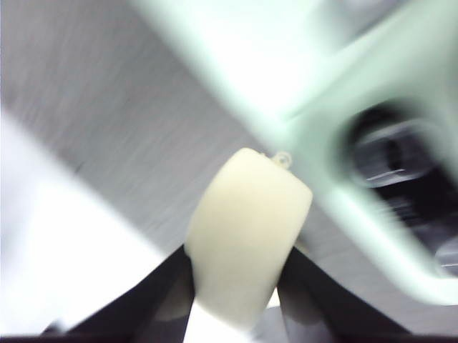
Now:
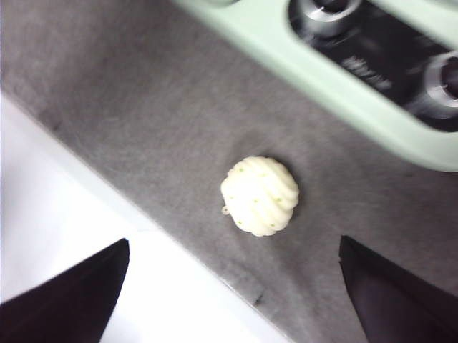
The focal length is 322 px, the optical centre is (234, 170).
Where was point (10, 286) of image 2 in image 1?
[45, 304]
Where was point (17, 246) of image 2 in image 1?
[48, 274]
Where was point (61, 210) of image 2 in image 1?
[88, 250]
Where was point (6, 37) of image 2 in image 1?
[4, 58]
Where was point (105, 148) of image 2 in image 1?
[128, 200]
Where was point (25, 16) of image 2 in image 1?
[24, 35]
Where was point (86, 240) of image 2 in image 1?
[113, 278]
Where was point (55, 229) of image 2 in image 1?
[83, 265]
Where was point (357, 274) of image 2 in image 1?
on the gripper
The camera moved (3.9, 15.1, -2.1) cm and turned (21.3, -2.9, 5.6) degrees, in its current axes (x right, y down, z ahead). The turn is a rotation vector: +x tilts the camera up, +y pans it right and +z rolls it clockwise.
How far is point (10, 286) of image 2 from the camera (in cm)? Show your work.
Same point in image 1: (45, 304)
Lens distortion: small
With the camera's turn undone = (45, 304) rotated by (-21.3, 2.9, -5.6) degrees = (40, 496)
Parallax in y = 496 - 286 = 210 px
Pixels from centre = 496 - 170 = 326 px
Depth = (focal length * move down - pixels from centre * move ahead) / parallax = (322 * 15.1 - 326 * (-2.1)) / 210 = (4862.2 - (-684.6)) / 210 = 5546.8 / 210 = 26.4 cm
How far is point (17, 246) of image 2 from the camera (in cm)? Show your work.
Same point in image 1: (48, 274)
Lens distortion: small
With the camera's turn undone = (48, 274) rotated by (-21.3, 2.9, -5.6) degrees = (48, 449)
Parallax in y = 449 - 246 = 203 px
Pixels from centre = 449 - 170 = 279 px
Depth = (focal length * move down - pixels from centre * move ahead) / parallax = (322 * 15.1 - 279 * (-2.1)) / 203 = (4862.2 - (-585.9)) / 203 = 5448.1 / 203 = 26.8 cm
